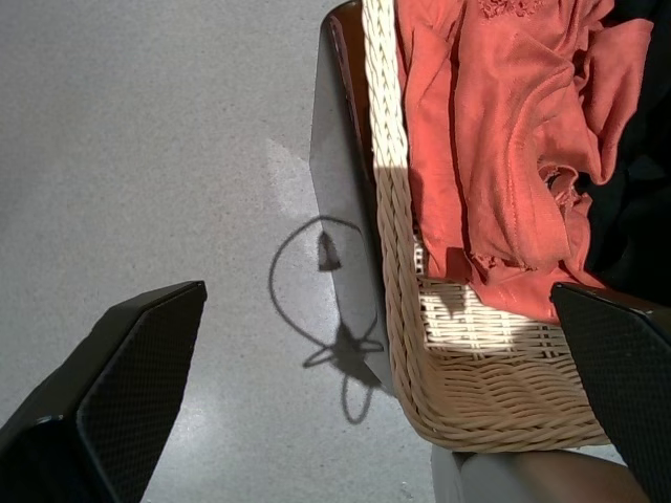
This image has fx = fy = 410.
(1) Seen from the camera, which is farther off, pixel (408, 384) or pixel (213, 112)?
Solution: Pixel (213, 112).
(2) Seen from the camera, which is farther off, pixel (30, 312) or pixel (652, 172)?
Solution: Pixel (30, 312).
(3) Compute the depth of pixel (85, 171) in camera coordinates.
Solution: ~661 mm.
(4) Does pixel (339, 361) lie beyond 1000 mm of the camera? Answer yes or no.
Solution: No.
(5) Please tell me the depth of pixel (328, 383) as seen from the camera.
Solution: ~617 mm.
